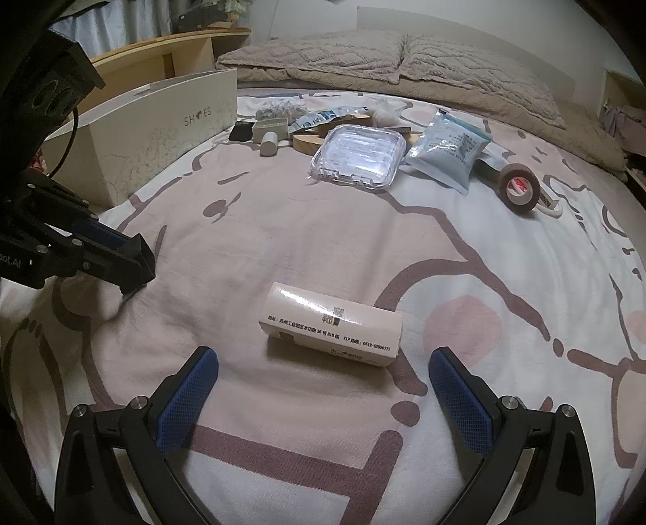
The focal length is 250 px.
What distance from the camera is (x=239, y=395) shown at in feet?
0.29

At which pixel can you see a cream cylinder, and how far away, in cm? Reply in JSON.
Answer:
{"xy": [268, 143], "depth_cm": 24.3}

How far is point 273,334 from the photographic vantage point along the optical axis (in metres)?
0.10

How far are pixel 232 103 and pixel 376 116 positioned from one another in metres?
0.27

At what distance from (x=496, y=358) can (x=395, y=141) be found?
192mm

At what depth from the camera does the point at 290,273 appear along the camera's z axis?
131 mm

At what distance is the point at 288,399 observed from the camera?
87 mm

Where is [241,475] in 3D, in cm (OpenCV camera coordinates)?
(-3.0, 7.0, 6.5)

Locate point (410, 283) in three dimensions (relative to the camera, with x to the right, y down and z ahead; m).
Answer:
(0.045, 0.003, 0.127)

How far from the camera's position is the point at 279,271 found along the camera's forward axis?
0.13 m

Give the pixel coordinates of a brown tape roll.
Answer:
(518, 187)

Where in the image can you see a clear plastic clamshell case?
[358,155]

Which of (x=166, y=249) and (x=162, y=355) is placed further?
(x=166, y=249)

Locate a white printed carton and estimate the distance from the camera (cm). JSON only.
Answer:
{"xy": [331, 324], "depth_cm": 9.1}

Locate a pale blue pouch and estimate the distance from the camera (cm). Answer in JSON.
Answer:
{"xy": [448, 152], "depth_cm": 19.6}

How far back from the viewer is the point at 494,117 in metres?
0.57

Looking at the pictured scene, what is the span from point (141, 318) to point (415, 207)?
196 mm

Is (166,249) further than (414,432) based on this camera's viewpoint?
Yes

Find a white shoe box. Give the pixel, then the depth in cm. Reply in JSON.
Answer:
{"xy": [140, 134], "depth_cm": 20.2}

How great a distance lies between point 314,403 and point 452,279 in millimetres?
99

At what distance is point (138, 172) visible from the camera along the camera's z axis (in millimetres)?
227

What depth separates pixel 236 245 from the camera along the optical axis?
14.6 cm

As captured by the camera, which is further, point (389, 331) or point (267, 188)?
point (267, 188)
